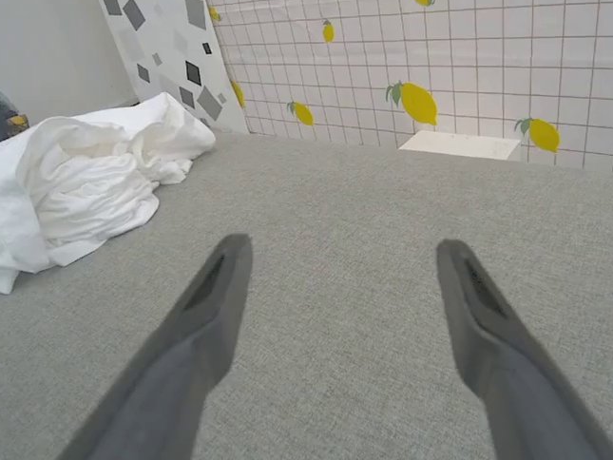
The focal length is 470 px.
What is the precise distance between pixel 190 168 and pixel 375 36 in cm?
61.7

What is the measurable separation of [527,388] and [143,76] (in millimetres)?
1729

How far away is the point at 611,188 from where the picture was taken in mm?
324

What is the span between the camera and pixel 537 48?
772 mm

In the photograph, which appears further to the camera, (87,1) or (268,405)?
(87,1)

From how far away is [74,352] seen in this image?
0.30m

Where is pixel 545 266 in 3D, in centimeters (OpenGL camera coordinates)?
(13.9, -2.1, -26.7)

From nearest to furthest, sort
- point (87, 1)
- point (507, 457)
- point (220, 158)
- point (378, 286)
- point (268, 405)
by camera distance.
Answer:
point (507, 457) → point (268, 405) → point (378, 286) → point (220, 158) → point (87, 1)

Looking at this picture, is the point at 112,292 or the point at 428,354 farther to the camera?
the point at 112,292

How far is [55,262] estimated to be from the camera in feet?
1.29

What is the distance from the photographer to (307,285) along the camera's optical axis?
298 mm

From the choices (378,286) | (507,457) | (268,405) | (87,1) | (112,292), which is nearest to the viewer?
(507,457)

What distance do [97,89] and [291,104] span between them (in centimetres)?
92.5

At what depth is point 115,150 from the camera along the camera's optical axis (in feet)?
1.40

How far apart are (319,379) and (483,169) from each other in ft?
0.78

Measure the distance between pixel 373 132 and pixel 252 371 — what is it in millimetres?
926

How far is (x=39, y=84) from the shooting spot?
161.2cm

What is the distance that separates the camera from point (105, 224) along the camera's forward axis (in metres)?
0.40

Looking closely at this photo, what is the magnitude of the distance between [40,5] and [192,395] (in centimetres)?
183.5

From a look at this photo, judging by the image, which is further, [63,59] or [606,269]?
[63,59]

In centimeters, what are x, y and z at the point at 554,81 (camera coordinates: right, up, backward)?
(43.0, 25.8, -78.2)

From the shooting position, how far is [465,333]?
0.285 feet

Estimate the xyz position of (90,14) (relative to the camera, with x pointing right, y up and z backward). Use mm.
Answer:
(-754, 753, -1624)
